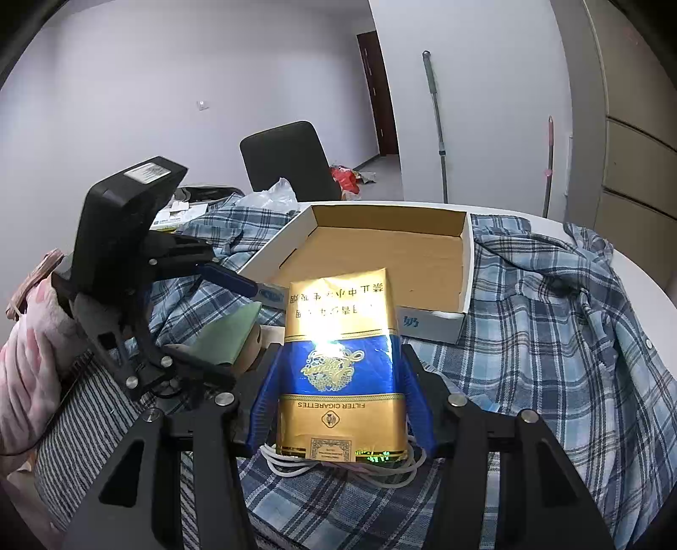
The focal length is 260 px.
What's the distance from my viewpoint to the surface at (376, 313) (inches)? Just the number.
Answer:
4.3
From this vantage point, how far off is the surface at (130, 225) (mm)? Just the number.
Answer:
117
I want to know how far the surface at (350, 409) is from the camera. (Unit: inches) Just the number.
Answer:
3.6
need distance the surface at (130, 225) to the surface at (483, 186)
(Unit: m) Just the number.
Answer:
1.417
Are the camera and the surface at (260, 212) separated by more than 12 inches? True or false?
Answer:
true
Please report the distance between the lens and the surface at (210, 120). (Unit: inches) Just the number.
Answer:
57.7
